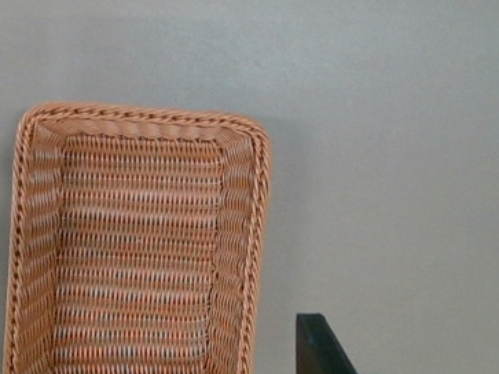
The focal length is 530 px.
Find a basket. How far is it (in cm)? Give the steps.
Pixel: (139, 204)
Endpoints: (10, 270), (257, 283)
Apparent size = √((257 - 10)² + (283 - 270)²) = 247 px
Actual size ≈ 24.3 cm
Depth = focal length × actual size / apparent size = 530 × 24.3 / 247 = 52.1 cm
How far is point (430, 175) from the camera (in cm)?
58.0
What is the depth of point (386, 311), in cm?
58.9
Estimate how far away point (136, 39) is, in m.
0.56
